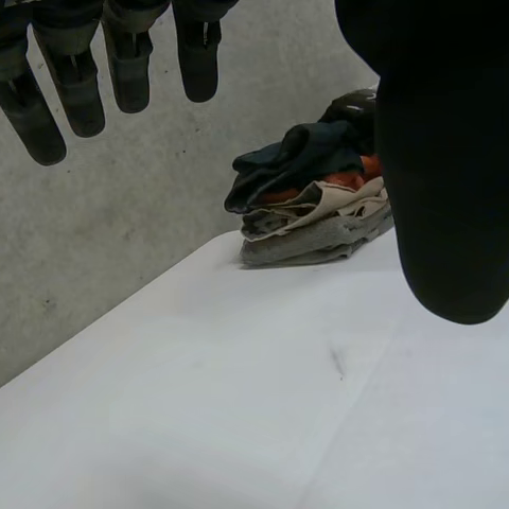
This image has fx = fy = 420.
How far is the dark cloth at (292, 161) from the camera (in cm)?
62.5
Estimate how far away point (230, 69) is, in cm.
107.4
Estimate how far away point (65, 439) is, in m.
0.429
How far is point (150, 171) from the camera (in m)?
0.875
